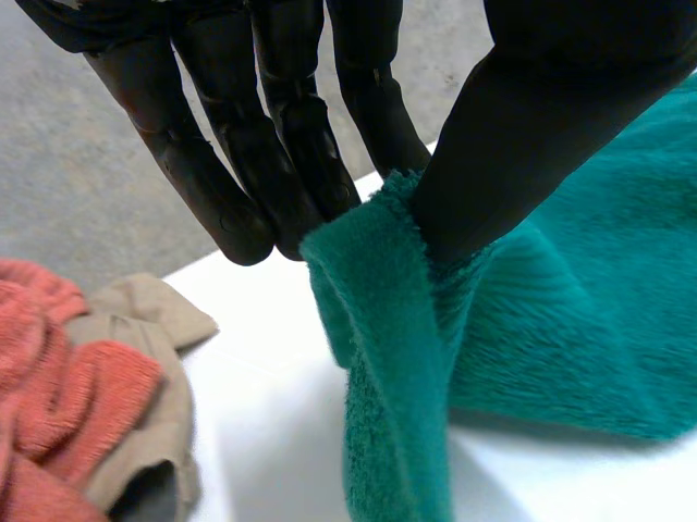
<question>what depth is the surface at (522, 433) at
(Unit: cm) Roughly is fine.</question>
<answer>about 17 cm</answer>
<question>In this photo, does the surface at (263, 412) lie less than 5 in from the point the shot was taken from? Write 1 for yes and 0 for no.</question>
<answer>0</answer>
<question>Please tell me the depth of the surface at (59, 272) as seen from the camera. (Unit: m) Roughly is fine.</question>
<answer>about 0.54 m</answer>
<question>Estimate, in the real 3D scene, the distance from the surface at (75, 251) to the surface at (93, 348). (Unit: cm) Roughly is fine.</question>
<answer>about 35 cm</answer>
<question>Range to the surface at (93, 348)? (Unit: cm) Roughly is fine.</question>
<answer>about 25 cm</answer>
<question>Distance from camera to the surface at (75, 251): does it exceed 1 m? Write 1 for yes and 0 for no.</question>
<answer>0</answer>
